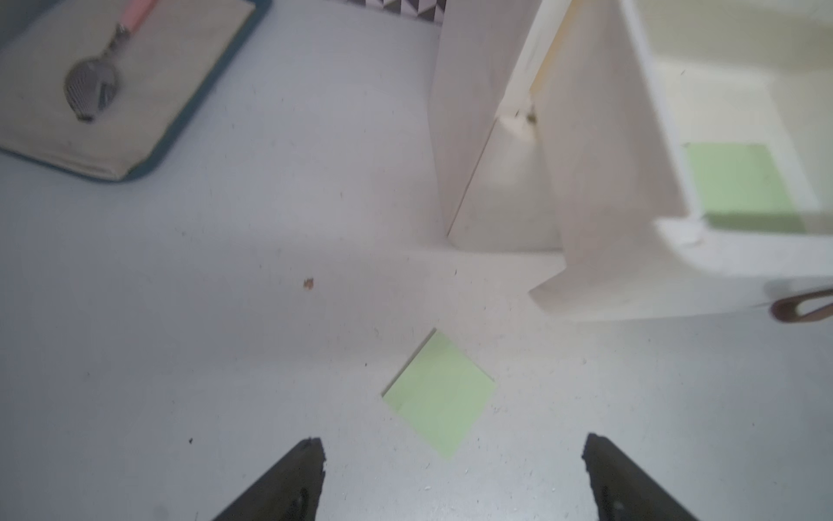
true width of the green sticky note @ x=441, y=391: 3.1 in
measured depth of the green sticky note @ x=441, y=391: 10.9 in
